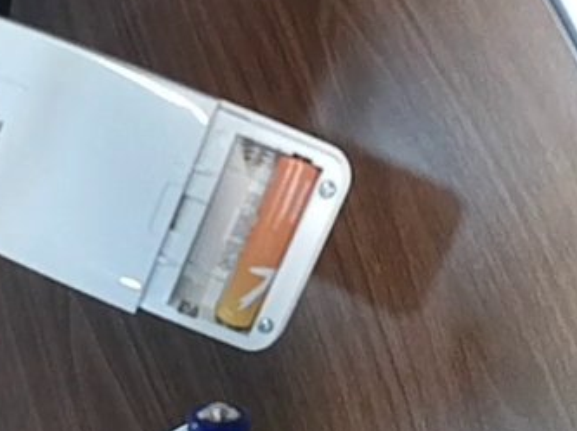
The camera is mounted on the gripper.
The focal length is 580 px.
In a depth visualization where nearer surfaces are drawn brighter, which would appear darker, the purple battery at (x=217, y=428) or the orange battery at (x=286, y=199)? the orange battery
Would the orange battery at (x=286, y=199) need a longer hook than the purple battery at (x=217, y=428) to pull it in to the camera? yes
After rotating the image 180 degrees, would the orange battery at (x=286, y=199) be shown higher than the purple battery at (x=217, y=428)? no
